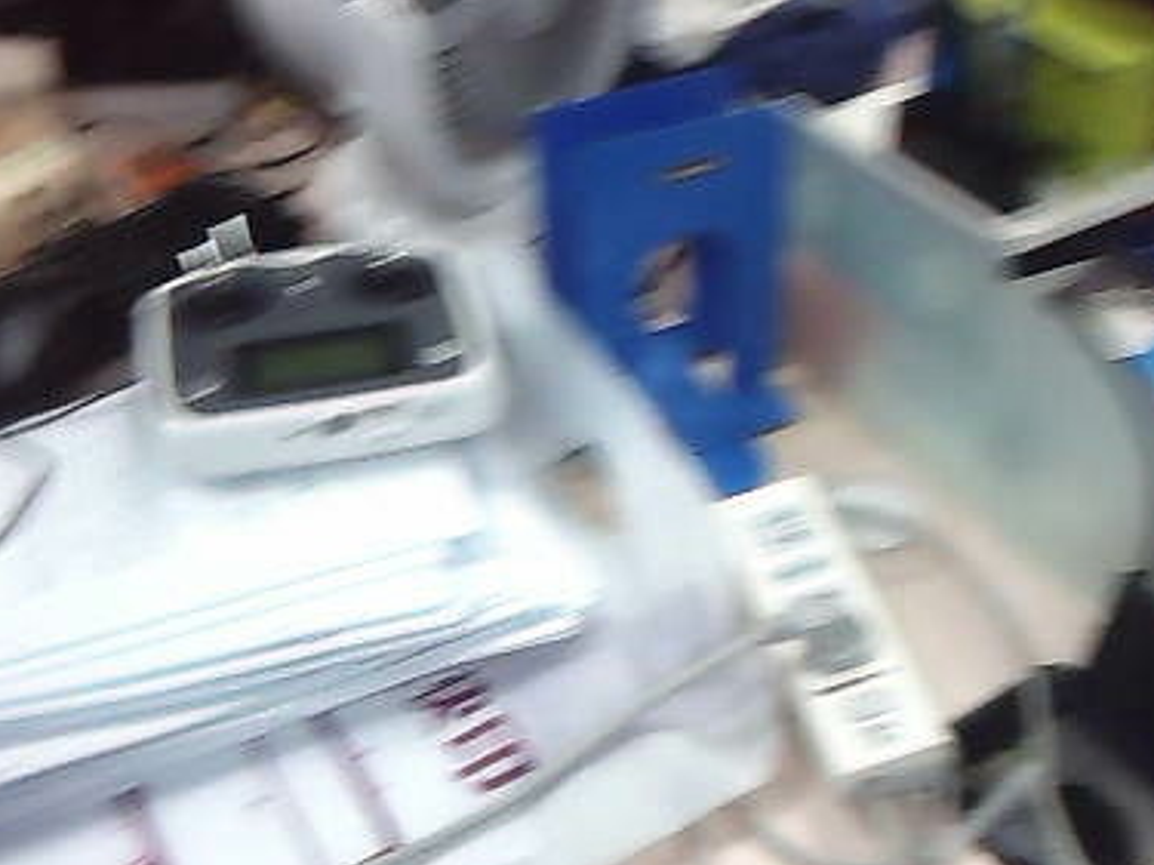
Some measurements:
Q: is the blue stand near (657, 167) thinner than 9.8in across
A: yes
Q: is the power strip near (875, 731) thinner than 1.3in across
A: no
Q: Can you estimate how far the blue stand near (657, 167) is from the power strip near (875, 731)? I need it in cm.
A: 31.7
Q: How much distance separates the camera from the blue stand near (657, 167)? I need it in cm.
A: 73.6
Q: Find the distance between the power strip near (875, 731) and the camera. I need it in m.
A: 0.654
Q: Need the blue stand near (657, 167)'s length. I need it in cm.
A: 21.0
